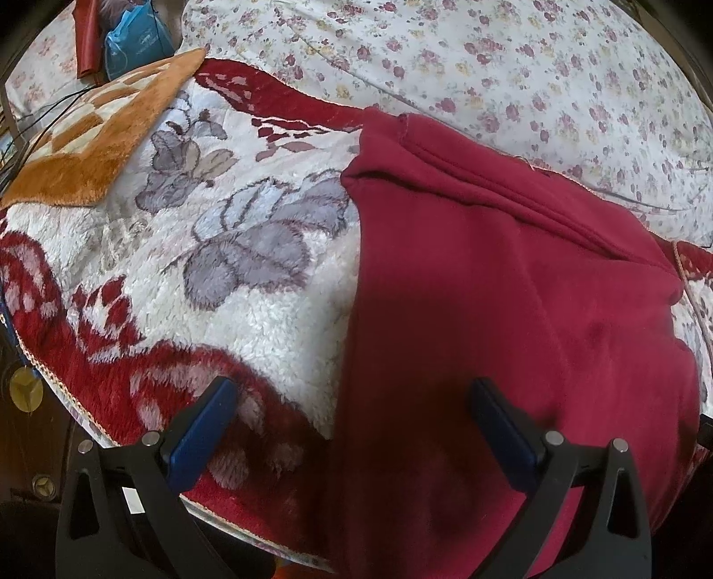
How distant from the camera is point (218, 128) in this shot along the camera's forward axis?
271mm

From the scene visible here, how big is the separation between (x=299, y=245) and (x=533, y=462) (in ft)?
0.498

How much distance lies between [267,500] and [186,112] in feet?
1.262

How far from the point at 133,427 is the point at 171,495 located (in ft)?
0.360

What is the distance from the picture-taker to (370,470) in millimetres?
97

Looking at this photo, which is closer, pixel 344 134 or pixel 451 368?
pixel 451 368

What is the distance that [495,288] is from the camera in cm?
13.5

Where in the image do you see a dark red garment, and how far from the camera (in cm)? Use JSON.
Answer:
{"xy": [512, 311], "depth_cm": 12.5}

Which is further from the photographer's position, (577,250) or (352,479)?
(577,250)

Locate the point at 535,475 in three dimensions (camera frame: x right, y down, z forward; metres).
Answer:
(0.051, 0.049, 0.051)

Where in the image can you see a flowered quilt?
[490, 58]

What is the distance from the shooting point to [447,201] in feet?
0.578

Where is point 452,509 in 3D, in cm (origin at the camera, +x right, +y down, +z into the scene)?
(4.3, 9.0, 8.6)

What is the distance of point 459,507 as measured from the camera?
0.283 ft

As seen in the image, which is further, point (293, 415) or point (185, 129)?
point (185, 129)

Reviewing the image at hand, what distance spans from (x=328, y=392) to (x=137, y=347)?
0.123 m

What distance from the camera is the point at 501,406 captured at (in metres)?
0.082

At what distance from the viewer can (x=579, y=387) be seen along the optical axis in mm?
100

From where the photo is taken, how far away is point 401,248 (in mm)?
150

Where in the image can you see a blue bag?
(133,40)

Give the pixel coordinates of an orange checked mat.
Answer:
(93, 138)
